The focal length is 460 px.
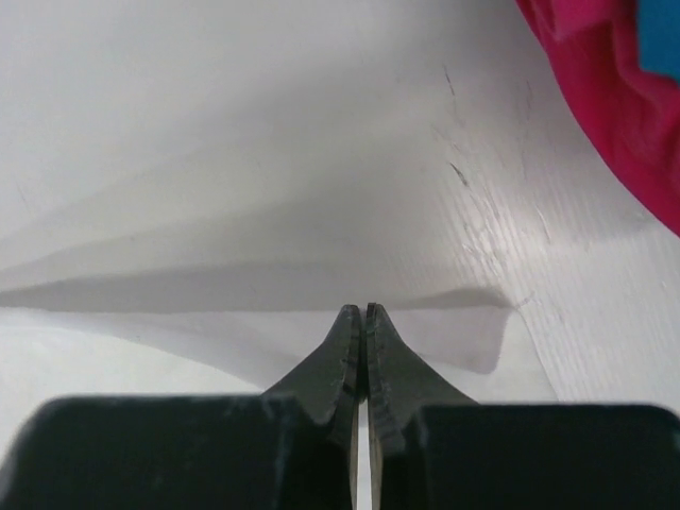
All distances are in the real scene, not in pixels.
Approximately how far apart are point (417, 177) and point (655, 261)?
0.390 ft

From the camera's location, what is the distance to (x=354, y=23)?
0.213 metres

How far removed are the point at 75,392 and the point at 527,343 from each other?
244 mm

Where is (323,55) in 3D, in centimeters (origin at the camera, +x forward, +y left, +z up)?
(21.7, 0.8, 9.5)

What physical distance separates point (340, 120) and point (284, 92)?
3.0 centimetres

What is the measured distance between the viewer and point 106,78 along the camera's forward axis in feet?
0.773

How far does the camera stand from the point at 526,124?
0.207 meters

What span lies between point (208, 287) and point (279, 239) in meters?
0.046

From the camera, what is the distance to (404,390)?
7.8 cm

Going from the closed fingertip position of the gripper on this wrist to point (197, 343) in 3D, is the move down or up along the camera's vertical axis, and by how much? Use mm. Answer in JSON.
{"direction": "down", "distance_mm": 30}

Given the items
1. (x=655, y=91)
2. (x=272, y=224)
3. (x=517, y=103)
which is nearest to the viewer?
(x=655, y=91)

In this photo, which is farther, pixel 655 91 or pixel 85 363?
pixel 85 363

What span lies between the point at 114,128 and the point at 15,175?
0.062m

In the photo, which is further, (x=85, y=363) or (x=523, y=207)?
(x=85, y=363)

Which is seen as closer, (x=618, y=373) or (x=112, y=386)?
(x=618, y=373)

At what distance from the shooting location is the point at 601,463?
2.9 cm

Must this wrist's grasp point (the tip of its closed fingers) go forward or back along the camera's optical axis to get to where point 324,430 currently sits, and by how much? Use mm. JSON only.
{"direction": "back", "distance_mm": 108}

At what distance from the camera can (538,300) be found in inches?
8.53

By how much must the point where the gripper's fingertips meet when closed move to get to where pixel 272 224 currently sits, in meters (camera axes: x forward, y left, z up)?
(0.083, 0.041, 0.033)

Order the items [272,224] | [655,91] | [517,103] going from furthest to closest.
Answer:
[272,224] > [517,103] > [655,91]

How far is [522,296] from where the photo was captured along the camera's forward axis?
21.8 cm

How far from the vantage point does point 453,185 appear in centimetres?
21.6

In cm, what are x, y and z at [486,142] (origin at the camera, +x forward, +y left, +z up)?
(21.1, -6.8, 5.3)

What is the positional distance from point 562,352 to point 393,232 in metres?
0.102

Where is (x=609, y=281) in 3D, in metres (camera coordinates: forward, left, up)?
(0.210, -0.128, -0.012)

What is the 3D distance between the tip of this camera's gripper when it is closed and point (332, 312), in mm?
86

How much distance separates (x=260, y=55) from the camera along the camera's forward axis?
0.222 meters
